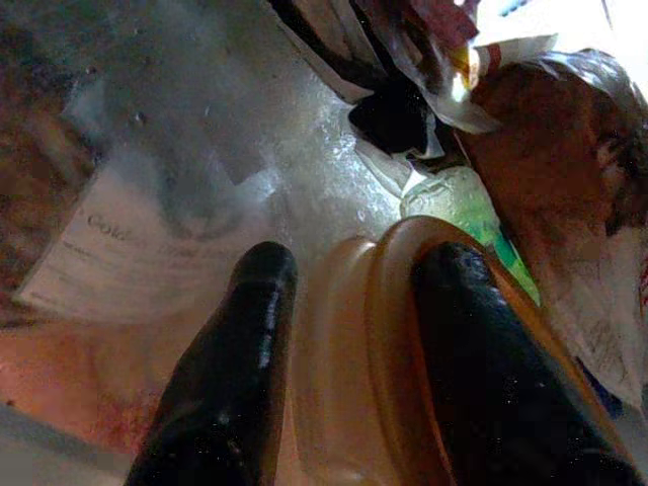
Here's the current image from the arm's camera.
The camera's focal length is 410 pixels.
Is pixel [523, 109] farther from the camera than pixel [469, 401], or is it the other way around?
Pixel [523, 109].

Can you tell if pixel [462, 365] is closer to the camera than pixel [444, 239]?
Yes.

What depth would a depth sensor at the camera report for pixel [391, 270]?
92 mm.

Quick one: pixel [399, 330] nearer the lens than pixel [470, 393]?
No.

